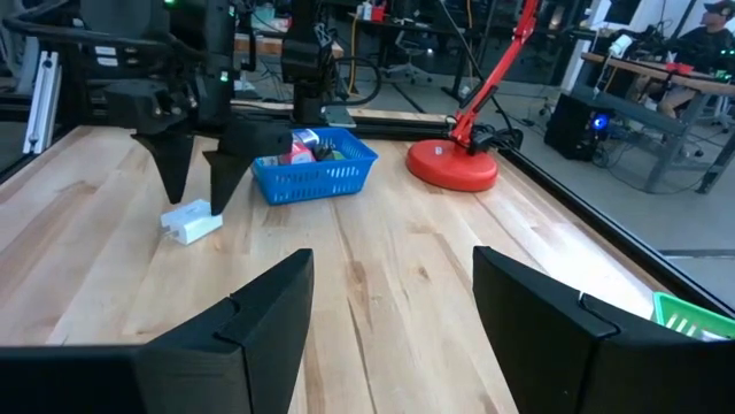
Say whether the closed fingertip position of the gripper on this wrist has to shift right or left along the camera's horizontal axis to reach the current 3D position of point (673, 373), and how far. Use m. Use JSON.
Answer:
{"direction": "right", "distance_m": 0.028}

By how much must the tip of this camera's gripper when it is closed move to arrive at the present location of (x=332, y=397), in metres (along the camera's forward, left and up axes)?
(0.147, 0.033, -0.114)

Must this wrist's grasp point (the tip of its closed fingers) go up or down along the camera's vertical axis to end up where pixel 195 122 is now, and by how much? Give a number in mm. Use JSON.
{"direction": "up", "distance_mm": 92}

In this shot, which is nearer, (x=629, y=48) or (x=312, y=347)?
(x=312, y=347)

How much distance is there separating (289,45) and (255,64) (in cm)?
101.4

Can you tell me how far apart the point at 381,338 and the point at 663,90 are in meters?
3.588

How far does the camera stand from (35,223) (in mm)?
366

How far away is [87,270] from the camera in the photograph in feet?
1.062

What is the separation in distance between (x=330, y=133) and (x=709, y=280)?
2.346m

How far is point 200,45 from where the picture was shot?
0.321 m

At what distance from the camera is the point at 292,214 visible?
0.444 m

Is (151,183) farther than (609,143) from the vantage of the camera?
No

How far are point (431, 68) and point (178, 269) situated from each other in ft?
15.930

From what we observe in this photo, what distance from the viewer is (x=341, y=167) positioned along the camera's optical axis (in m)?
0.460

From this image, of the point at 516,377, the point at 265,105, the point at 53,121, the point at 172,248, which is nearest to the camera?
the point at 516,377

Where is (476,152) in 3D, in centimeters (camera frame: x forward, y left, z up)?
(61.1, -18.2, 8.4)

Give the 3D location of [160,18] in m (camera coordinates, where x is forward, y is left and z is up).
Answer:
(0.264, 0.145, 0.131)

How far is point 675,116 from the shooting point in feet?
8.890

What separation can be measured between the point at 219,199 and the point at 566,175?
3.045 metres

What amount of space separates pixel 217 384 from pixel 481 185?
0.548m

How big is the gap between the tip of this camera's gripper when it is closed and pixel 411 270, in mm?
280

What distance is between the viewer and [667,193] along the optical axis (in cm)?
283.0

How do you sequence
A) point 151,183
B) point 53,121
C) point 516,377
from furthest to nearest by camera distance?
point 53,121 > point 151,183 > point 516,377

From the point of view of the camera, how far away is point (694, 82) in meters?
2.526

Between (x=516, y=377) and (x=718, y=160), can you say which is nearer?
(x=516, y=377)

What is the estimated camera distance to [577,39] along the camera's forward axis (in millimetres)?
3526

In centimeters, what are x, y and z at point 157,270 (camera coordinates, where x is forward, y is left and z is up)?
(33.5, 18.6, -6.0)
